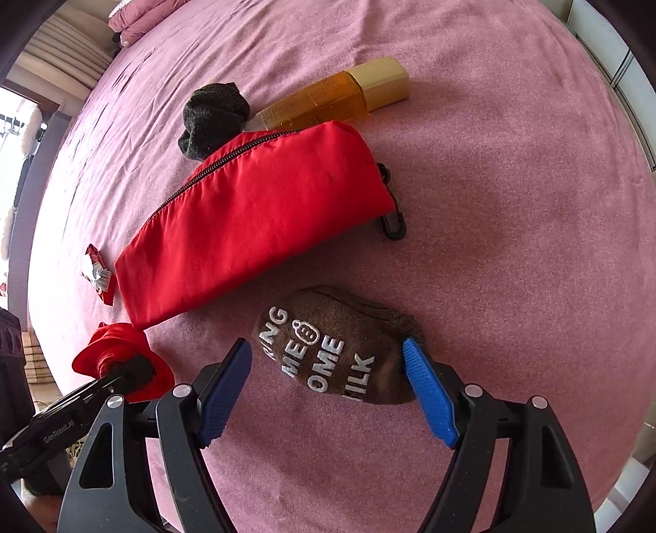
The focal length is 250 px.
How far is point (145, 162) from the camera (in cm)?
22.5
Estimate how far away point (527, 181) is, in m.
0.115
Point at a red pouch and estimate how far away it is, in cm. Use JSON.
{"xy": [269, 195], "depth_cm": 11.1}
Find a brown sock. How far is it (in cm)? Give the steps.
Pixel: (335, 341)
Edge pixels: (324, 392), (357, 297)
Size in pixels = √((357 - 324)² + (392 - 297)²) = 101 px
Actual size ≈ 5.1 cm
Depth = focal length × actual size / size in pixels = 250 × 5.1 / 101 = 12.6 cm
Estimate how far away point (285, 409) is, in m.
0.141
